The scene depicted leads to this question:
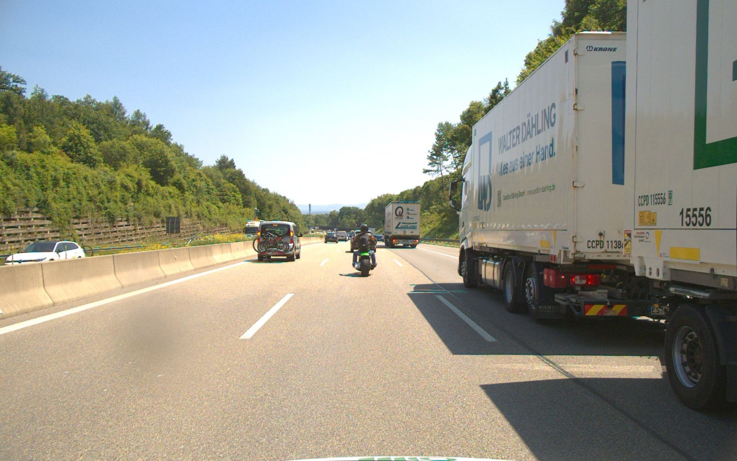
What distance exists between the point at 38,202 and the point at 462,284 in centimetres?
5190

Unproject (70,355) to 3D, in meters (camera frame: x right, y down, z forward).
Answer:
(-3.64, 1.47, 7.42)

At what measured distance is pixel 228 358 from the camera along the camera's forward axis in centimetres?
749

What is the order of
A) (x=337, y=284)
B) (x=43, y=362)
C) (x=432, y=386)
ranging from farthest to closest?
(x=337, y=284)
(x=43, y=362)
(x=432, y=386)

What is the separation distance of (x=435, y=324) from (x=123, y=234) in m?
73.6

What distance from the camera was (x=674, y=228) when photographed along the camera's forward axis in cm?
574

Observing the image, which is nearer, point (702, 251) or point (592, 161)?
point (702, 251)

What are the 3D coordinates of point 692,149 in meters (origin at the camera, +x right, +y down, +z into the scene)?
(2.79, -0.64, 5.43)

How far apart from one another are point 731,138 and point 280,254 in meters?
23.4

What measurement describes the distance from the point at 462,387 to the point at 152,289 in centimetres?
1141

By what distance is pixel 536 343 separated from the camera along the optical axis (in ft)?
28.0

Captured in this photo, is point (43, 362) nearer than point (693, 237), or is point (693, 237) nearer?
point (693, 237)

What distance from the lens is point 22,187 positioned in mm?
55051

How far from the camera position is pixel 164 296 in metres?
14.0

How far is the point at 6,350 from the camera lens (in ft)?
25.5

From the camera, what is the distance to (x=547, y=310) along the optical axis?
9.91 meters

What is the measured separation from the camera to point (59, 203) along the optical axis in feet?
203

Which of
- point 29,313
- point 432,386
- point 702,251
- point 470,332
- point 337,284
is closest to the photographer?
point 702,251

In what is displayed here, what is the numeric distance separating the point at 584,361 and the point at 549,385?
1346 mm

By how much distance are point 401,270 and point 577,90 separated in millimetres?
15655

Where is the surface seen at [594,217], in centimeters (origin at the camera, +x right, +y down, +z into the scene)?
(270, -11, 763)

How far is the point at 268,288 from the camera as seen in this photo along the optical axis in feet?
51.9

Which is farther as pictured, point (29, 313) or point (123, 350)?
point (29, 313)
